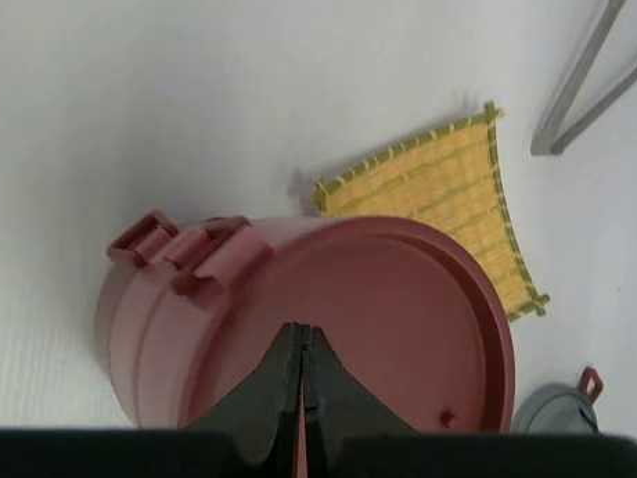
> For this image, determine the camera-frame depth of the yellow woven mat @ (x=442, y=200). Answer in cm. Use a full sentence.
The camera sees the yellow woven mat @ (x=442, y=200) at a depth of 50.6 centimetres.
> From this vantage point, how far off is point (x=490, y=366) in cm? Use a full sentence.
The estimated depth of point (x=490, y=366) from the camera is 24.4 centimetres.
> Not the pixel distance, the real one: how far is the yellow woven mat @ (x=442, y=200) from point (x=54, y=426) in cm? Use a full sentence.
The vector from the yellow woven mat @ (x=442, y=200) to point (x=54, y=426) has a length of 36.8 centimetres.
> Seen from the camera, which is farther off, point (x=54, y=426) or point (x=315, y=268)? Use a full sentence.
Of point (x=54, y=426) and point (x=315, y=268), the one farther from the camera is point (x=54, y=426).
